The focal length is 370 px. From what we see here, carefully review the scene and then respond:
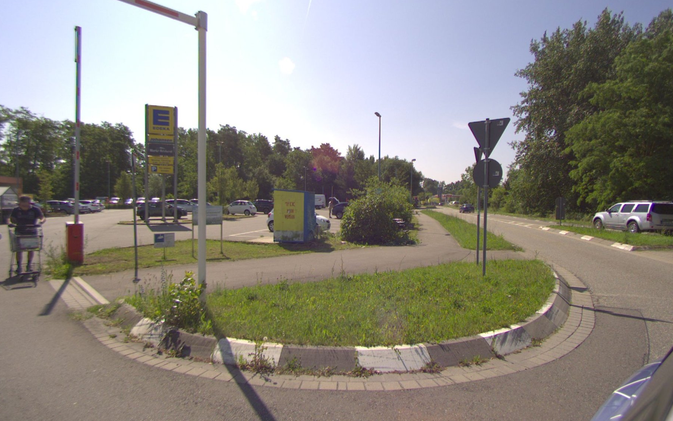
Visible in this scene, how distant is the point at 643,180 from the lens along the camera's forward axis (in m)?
26.3

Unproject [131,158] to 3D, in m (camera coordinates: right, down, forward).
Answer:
(-5.37, -1.29, 9.54)

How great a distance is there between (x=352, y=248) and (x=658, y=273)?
29.4ft

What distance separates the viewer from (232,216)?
1400 inches

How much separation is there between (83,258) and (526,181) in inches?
2025

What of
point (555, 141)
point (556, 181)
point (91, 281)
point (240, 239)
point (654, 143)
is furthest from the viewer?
point (556, 181)

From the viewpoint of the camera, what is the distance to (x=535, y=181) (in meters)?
44.3

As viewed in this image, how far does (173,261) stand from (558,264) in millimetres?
10717

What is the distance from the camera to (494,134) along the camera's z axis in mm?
7513

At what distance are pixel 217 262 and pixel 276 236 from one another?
477 cm

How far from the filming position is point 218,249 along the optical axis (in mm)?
12946

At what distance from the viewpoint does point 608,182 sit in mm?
28801

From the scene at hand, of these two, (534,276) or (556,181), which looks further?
(556,181)

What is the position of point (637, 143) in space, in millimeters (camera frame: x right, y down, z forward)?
(22565, -4811, 28087)

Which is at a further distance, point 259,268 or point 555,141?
point 555,141

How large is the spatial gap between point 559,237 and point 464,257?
866 centimetres

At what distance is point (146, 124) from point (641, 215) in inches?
1182

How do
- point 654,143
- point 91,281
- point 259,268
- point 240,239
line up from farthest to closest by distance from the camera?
point 654,143
point 240,239
point 259,268
point 91,281

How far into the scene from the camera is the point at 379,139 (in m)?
27.2

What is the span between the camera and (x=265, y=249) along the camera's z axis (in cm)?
1341

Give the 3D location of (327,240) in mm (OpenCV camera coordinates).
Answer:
(-403, 1321, 16616)

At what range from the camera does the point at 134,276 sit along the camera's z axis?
26.9 ft
